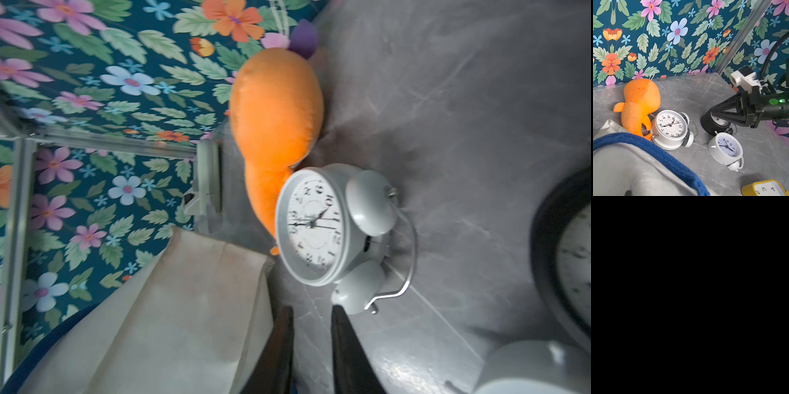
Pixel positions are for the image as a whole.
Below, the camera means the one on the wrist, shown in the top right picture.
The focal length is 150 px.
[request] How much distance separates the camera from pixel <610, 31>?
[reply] 16.4 inches
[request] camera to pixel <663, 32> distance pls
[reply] 21.4 inches
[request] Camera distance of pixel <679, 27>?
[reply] 22.6 inches
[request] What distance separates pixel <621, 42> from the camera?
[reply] 18.0 inches
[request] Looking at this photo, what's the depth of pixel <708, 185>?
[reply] 17.2 inches
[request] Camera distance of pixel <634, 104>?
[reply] 16.2 inches
